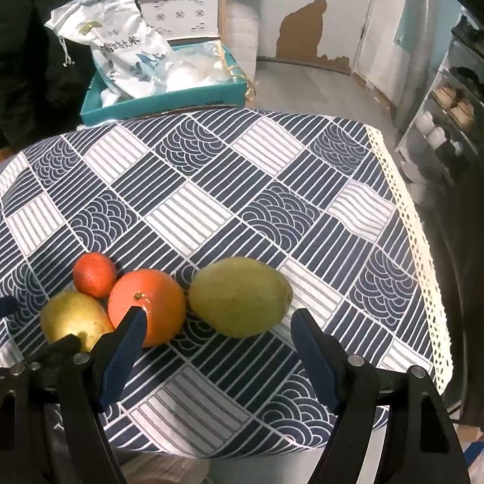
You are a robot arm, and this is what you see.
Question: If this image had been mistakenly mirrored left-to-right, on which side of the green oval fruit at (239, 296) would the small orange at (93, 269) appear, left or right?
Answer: Right.

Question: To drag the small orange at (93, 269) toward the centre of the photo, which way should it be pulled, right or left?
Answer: Right.

